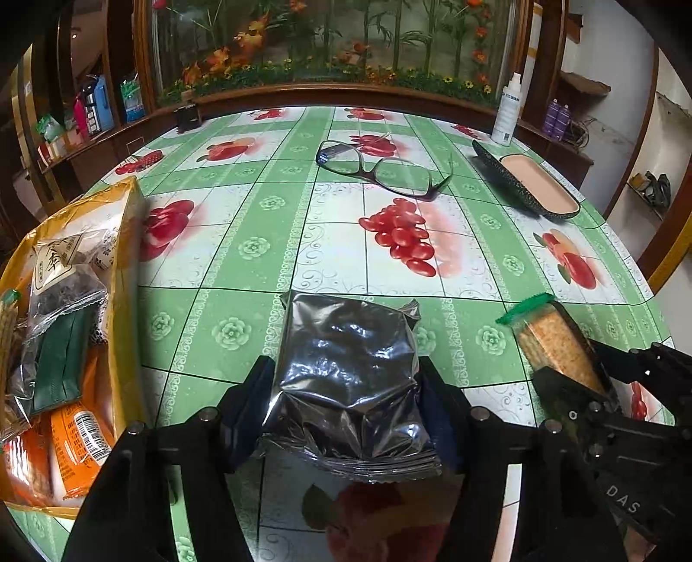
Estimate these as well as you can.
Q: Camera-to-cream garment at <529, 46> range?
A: I can't answer that: there isn't a cream garment in the photo.
Q: From this vantage point, how far off is the spot at pixel <525, 290>?
A: 170 mm
Q: How far is the foil snack pouch at <348, 381> from where the picture was taken?
A: 98 mm
Q: Locate a yellow bag and estimate the distance from the camera (mm).
A: <126, 241>, 138 mm
